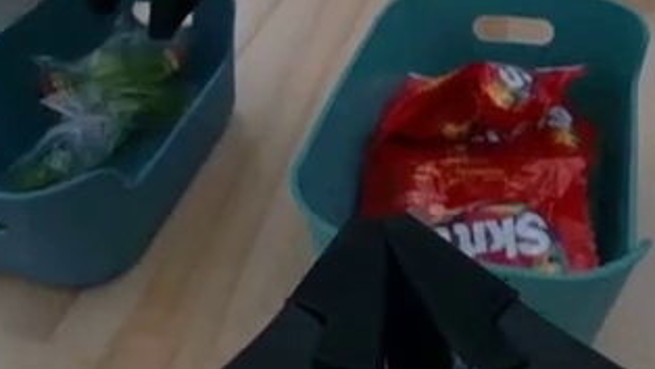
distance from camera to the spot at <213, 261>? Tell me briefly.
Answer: Depth: 0.27 meters.
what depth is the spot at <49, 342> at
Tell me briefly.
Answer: 0.24 meters.
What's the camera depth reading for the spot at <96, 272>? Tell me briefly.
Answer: Around 0.25 meters.
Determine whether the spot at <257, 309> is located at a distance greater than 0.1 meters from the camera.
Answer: Yes.
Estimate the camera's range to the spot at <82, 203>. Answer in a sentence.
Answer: The depth is 0.23 meters.
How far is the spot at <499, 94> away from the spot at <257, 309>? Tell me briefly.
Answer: Best guess: 0.11 meters.
